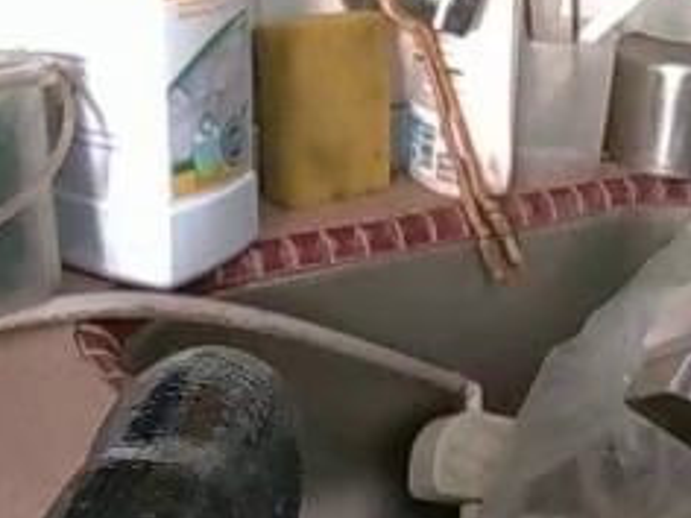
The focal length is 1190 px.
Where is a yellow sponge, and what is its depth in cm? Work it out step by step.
Location: (320, 62)
Endpoints: (323, 16), (323, 200)
Apparent span = 200 - 16 = 184 px
Real span ≈ 9.1 cm
Depth = focal length · real span / apparent span = 1190 · 9.1 / 184 = 58.9 cm
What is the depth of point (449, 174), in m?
0.616
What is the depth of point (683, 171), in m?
0.688
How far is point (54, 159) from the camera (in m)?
0.436
